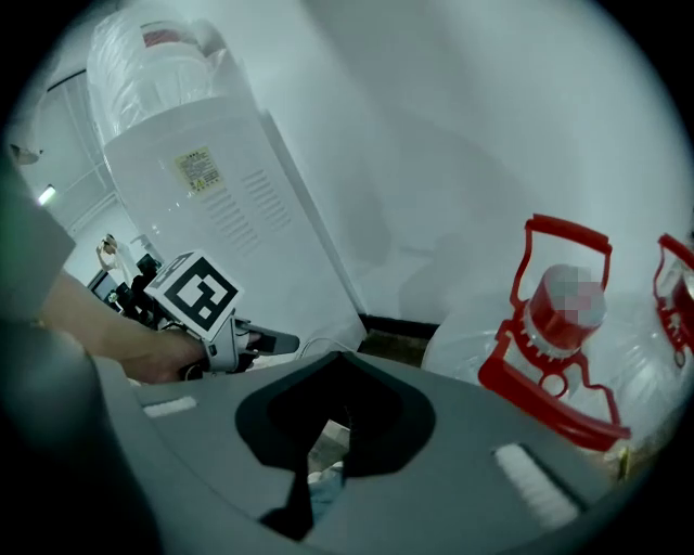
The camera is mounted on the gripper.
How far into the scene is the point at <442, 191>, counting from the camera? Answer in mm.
230mm
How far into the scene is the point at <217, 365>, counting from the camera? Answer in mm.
117mm
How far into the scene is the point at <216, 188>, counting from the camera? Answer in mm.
197mm
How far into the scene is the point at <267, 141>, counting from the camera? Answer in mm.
246mm
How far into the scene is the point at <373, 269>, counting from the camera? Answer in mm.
433mm
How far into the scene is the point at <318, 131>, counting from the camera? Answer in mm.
236mm
